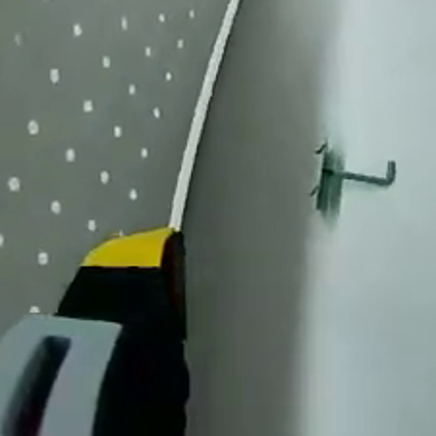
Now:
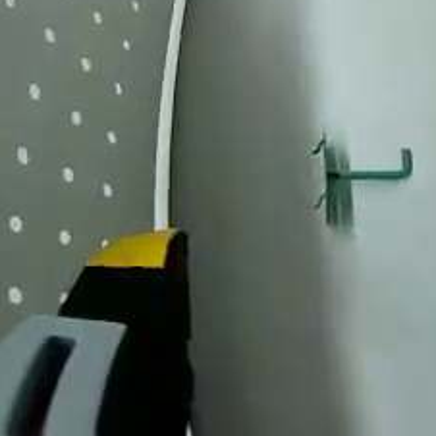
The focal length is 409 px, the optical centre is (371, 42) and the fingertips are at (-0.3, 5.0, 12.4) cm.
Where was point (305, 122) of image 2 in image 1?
[313, 128]
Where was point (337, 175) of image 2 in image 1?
[332, 172]
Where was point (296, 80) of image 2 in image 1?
[312, 95]
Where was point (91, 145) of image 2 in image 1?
[106, 139]
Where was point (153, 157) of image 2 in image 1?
[177, 168]
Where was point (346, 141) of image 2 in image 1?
[344, 147]
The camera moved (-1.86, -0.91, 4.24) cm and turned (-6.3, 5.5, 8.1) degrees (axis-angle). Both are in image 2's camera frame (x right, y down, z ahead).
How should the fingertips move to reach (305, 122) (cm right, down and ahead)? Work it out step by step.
In image 1: (313, 128)
Lens distortion: small
With the camera's turn undone = (313, 128) rotated by (6.3, -5.5, -8.1) degrees = (283, 93)
Parallax in y = 93 - 122 = -29 px
Pixels from centre = 93 - 42 = 51 px
Depth = (focal length * move down - pixels from centre * move ahead) / parallax = (409 * (-0.91) - 51 * 4.24) / (-29) = (-372.19 - 216.24) / (-29) = -588.43 / (-29) = 20.3 cm
Right of the camera = (x - centre x) * depth / focal length = (305 - 371) * 20.3 / 409 = -3.3 cm
Down from the camera = (y - centre y) * depth / focal length = (122 - 42) * 20.3 / 409 = 4.0 cm
Offset = (right, down, depth) - fingertips = (-3.3, 4.0, 20.3) - (-0.3, 5.0, 12.4) = (-3.0, -1.0, 7.9) cm
Between the fingers? no
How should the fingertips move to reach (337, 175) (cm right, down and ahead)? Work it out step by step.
In image 1: (332, 172)
Lens distortion: small
With the camera's turn undone = (332, 172) rotated by (6.3, -5.5, -8.1) degrees = (309, 132)
Parallax in y = 132 - 175 = -43 px
Pixels from centre = 132 - 42 = 90 px
Depth = (focal length * move down - pixels from centre * move ahead) / parallax = (409 * (-0.91) - 90 * 4.24) / (-43) = (-372.19 - 381.6) / (-43) = -753.79 / (-43) = 17.5 cm
Right of the camera ~ -1.5 cm
Down from the camera ~ 5.9 cm
Offset = (right, down, depth) - fingertips = (-1.5, 5.9, 17.5) - (-0.3, 5.0, 12.4) = (-1.2, 0.9, 5.1) cm
Between the fingers? no
